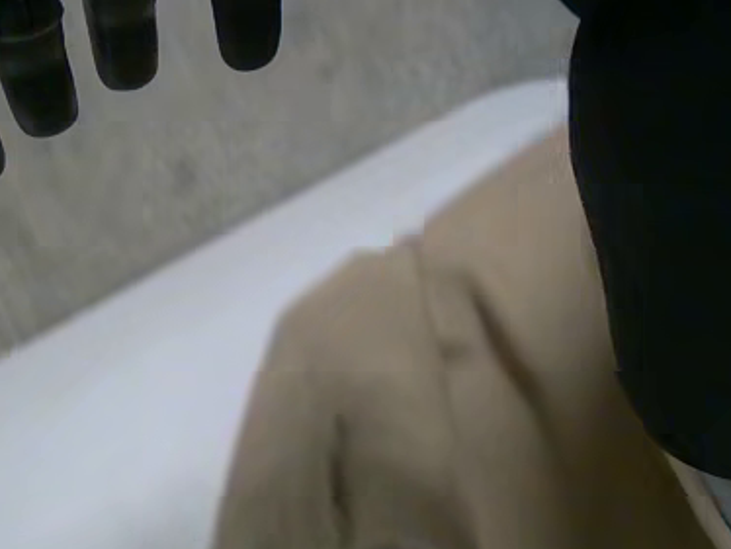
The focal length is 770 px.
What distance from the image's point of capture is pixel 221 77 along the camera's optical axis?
746 mm

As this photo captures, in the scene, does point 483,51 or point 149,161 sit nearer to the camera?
point 149,161

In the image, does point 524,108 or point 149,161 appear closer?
point 149,161

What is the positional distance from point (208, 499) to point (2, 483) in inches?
5.90

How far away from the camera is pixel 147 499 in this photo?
336mm

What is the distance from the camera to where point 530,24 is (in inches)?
40.69

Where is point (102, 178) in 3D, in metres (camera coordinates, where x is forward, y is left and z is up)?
(0.673, 0.235, 0.086)

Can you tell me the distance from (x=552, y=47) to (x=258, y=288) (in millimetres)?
665

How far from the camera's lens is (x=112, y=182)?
681 millimetres

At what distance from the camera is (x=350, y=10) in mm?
845

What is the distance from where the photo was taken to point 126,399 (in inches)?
17.64

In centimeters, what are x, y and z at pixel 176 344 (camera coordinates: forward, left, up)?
(50.9, 12.8, -4.8)

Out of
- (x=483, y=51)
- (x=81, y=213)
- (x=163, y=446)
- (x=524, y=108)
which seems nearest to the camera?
(x=163, y=446)

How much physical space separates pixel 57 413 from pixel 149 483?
0.147m

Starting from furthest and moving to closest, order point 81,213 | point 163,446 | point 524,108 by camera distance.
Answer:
point 524,108, point 81,213, point 163,446

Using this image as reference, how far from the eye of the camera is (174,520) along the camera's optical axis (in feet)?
1.027

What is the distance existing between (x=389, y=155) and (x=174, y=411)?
0.494 meters

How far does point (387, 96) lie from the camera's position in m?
0.889

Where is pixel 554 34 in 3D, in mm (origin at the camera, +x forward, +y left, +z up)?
(1064, -240, 309)

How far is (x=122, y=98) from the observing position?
0.681 m

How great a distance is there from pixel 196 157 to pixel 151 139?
0.049 m

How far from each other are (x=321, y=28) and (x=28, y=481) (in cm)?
58.2
